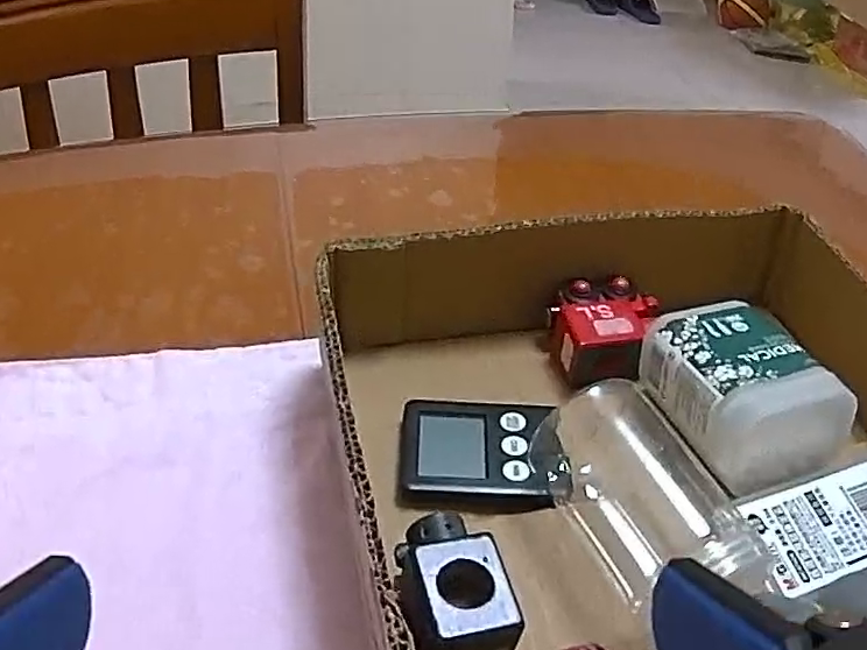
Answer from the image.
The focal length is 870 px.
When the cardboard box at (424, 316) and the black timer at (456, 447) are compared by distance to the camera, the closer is the black timer.
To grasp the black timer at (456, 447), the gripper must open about 0.053 m.
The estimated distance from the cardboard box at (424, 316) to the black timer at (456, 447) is 0.082 m.
